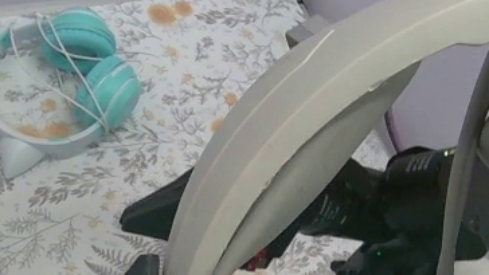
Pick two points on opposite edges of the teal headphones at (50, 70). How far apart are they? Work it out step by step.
Real size: about 16.9 cm
Opposite edges: (33, 22), (80, 151)
Size in the image = sqrt((80 - 33)^2 + (151 - 22)^2) = 137 px
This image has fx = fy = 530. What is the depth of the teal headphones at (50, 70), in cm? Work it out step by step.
Depth = focal length * real size / size in the image = 530 * 16.9 / 137 = 65.4 cm
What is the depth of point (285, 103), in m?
0.103
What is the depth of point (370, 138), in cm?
80.0
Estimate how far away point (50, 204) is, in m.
0.598
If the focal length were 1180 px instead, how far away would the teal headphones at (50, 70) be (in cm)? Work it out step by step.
Depth = focal length * real size / size in the image = 1180 * 16.9 / 137 = 145.6 cm
